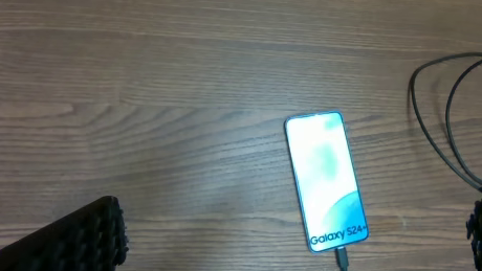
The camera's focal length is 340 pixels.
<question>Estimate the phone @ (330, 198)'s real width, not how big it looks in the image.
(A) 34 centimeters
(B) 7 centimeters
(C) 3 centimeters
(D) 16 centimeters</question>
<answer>B</answer>
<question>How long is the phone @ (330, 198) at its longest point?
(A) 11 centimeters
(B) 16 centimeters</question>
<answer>B</answer>
